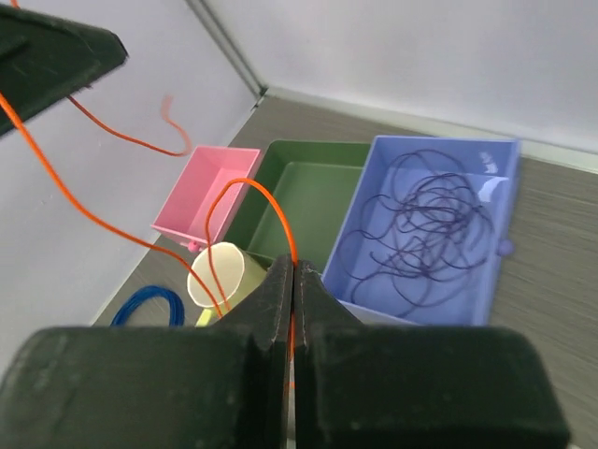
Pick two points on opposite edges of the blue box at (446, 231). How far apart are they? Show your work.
True size ≈ 16.9 cm
Opposite edges: (347, 209), (502, 244)
Apparent size = √((502 - 347)² + (244 - 209)²) = 159 px
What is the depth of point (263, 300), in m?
0.096
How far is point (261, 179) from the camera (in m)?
0.577
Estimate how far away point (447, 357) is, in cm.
3.3
